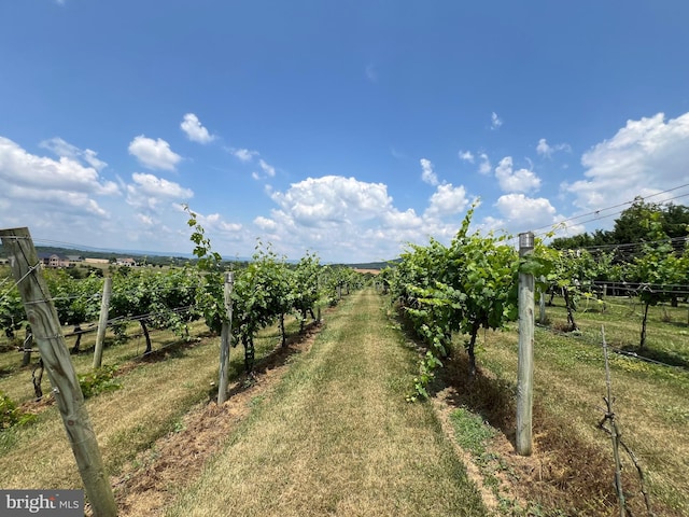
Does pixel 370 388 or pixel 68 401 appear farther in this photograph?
pixel 370 388

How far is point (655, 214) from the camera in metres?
6.48

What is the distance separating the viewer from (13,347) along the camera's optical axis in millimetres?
12781

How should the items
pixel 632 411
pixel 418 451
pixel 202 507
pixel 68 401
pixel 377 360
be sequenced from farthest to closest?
1. pixel 377 360
2. pixel 632 411
3. pixel 418 451
4. pixel 202 507
5. pixel 68 401

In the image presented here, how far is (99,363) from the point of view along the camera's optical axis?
905 cm

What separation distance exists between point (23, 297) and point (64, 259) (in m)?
6.39

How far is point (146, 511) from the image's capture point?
338 centimetres

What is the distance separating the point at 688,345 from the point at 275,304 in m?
13.7

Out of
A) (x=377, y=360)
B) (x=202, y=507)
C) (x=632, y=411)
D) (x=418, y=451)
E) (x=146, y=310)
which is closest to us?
(x=202, y=507)

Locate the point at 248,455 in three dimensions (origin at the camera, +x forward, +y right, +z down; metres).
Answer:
(4.39, -1.38, 2.82)

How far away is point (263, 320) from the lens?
26.8 ft

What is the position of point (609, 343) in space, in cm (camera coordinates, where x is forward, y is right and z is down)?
(1045, 905, 288)

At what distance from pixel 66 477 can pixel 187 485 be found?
5.69 feet

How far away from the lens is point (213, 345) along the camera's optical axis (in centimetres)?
1178

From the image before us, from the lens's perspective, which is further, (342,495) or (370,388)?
(370,388)

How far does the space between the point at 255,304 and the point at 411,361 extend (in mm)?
4518

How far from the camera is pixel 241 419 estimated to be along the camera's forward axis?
5543 millimetres

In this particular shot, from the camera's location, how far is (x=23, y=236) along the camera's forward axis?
272cm

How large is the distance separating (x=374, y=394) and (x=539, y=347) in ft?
21.2

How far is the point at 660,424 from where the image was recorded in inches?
195

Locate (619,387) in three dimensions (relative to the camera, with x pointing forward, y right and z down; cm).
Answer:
(653, 586, 274)

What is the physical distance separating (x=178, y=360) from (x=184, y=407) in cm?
444

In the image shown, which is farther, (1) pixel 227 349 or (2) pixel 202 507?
(1) pixel 227 349
